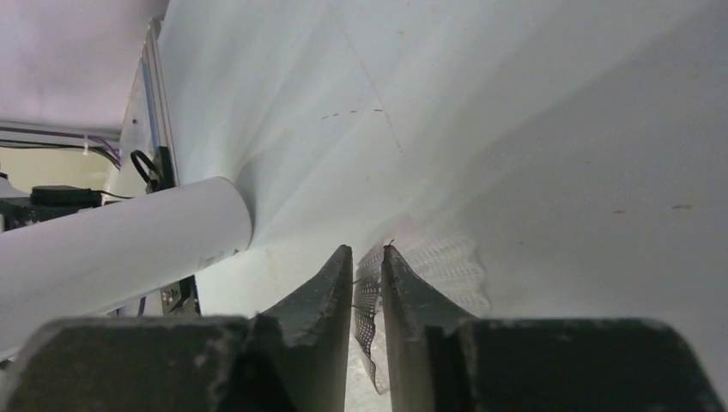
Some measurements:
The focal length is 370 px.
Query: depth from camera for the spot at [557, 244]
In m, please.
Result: I'd estimate 0.123 meters.
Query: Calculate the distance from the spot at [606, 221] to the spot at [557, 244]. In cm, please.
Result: Close to 1.6 centimeters.
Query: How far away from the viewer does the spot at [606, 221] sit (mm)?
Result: Its depth is about 112 millimeters.
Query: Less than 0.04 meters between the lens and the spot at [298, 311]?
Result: no
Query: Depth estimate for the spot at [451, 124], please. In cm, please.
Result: Looks like 15.3 centimeters.
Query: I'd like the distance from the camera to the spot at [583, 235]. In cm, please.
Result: I'd say 11.7 centimeters.
